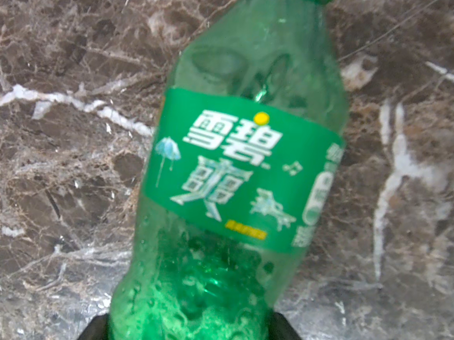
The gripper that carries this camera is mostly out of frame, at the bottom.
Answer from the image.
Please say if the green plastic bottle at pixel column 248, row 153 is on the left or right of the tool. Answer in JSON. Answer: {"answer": "right"}
